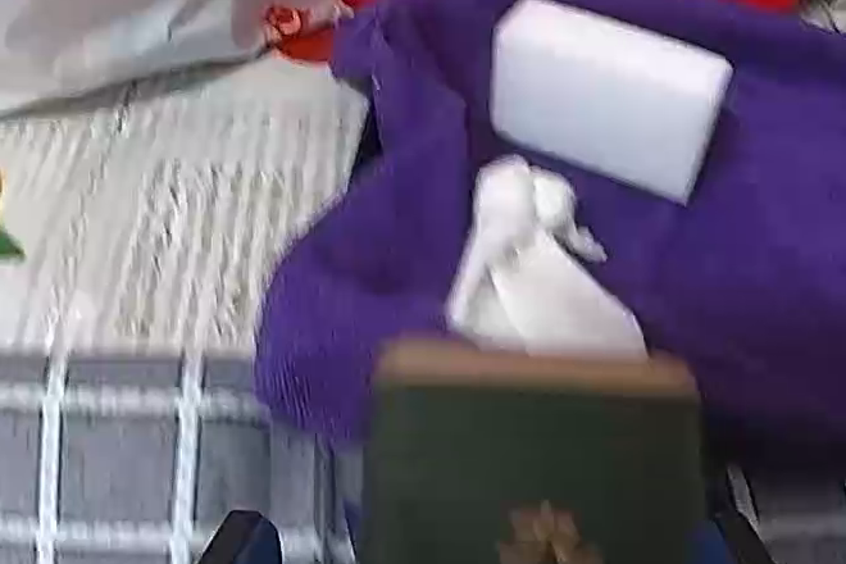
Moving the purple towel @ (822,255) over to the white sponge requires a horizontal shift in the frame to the left.
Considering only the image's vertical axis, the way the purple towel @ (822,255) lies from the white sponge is down.
